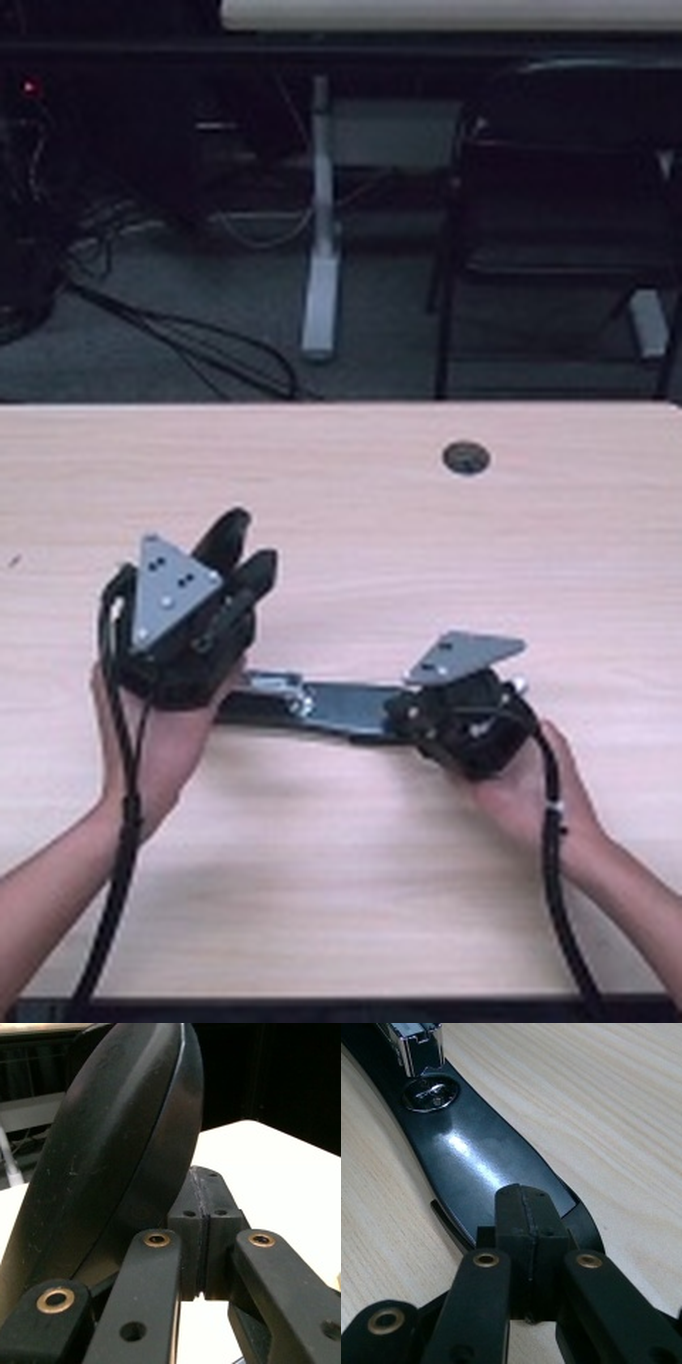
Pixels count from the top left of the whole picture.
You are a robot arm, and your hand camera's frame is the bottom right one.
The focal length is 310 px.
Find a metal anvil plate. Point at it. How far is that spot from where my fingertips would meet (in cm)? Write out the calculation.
Where the fingertips would meet: at (517, 1211), depth ≈ 11.2 cm
Metal anvil plate: at (433, 1093), depth ≈ 14.6 cm
Ahead = object depth − fingertip depth = 14.6 − 11.2 = 3.4 cm
Right of the fingertips ≈ -3.6 cm
Down from the fingertips ≈ -5.4 cm
Distance = √(ahead² + right² + down²) = √(3.4² + (-3.6)² + (-5.4)²) = 7.3 cm
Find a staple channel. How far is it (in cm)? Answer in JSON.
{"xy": [412, 1045], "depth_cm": 12.1}
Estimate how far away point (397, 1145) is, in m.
0.148
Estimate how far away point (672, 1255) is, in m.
0.126
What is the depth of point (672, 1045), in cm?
19.5
